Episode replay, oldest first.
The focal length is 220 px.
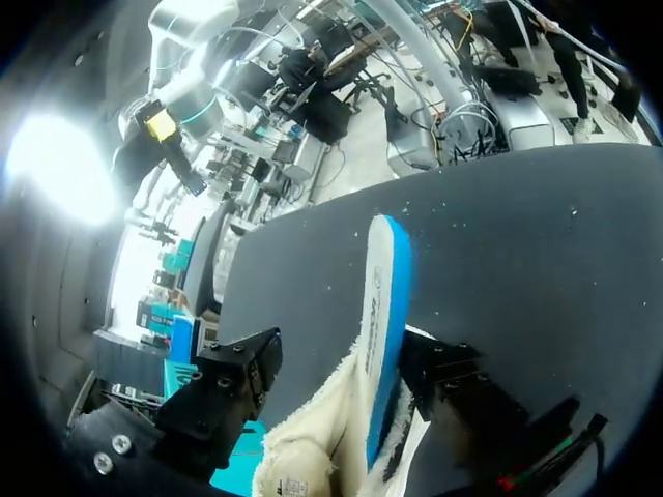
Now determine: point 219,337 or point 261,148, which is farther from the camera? point 261,148
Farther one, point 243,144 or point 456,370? point 243,144
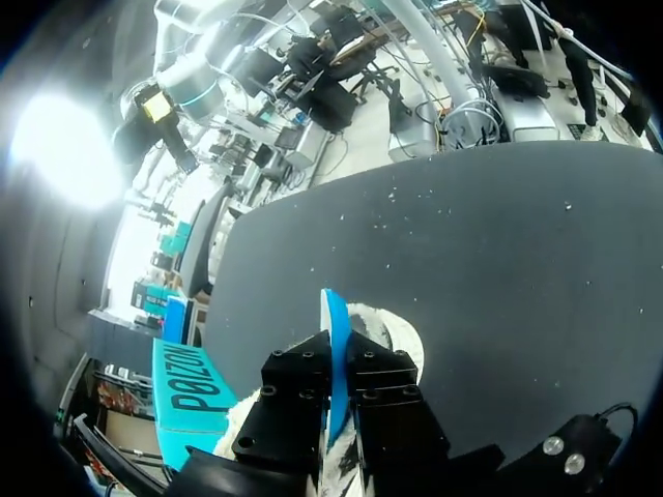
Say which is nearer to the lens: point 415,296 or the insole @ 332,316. the insole @ 332,316
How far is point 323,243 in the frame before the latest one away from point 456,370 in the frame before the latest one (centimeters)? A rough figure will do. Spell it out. twenty-six centimetres
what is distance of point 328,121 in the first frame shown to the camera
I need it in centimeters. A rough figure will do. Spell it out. one hundred eighty-three centimetres
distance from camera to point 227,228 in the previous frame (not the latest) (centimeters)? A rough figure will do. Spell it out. one hundred fourteen centimetres
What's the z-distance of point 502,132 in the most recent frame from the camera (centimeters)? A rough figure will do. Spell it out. sixty-one centimetres
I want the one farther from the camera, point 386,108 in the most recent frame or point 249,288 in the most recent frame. point 386,108 in the most recent frame
